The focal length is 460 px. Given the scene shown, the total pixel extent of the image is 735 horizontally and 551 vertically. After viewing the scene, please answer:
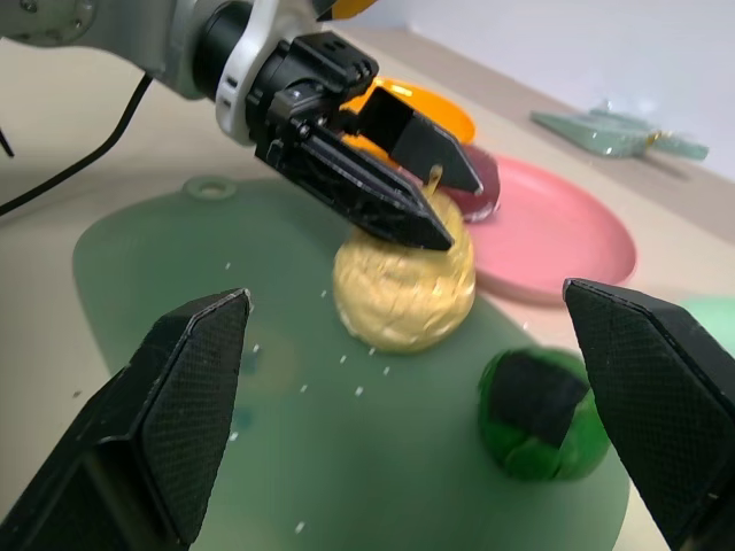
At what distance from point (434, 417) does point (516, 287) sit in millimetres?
111

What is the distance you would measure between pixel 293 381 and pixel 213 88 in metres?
0.14

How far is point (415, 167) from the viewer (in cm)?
24.2

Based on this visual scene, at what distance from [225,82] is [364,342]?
14.2 centimetres

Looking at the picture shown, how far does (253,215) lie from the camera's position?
1.029 ft

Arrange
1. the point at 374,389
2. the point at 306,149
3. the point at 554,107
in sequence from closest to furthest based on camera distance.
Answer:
the point at 306,149 → the point at 374,389 → the point at 554,107

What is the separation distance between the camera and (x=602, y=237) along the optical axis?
36.8 centimetres

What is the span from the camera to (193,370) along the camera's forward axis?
0.07 m

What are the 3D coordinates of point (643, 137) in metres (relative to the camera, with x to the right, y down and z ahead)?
(0.355, -0.174, 0.571)

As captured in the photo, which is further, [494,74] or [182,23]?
[494,74]

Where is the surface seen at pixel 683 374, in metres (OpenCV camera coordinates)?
(0.045, 0.014, 0.064)

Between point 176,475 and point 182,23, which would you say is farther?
point 182,23

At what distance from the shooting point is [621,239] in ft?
1.17

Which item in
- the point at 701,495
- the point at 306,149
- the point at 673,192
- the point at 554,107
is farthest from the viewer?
the point at 554,107

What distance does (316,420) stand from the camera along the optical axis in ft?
0.68

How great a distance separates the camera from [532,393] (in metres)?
0.18

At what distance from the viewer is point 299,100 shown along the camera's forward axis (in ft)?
0.58

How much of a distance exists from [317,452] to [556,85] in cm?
72.3

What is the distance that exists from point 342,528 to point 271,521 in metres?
0.03

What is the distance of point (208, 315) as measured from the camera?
80mm

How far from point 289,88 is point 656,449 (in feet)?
0.55

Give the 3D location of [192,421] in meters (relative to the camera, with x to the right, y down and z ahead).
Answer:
(-0.026, 0.023, 0.069)
